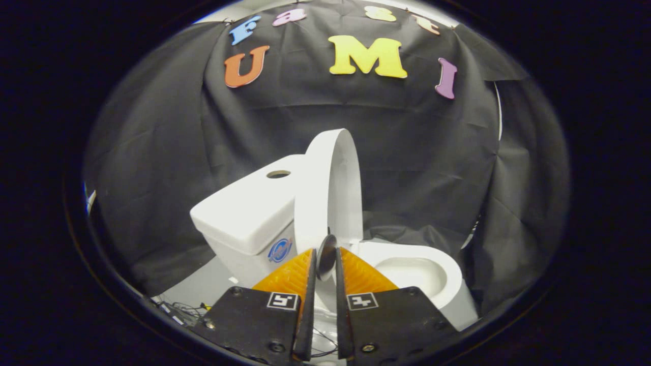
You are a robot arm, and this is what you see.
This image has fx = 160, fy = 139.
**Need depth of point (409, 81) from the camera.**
about 61.0 centimetres

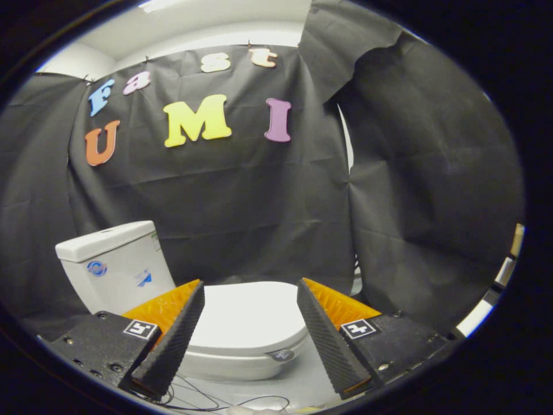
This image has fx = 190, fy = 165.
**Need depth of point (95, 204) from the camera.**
about 73.3 centimetres

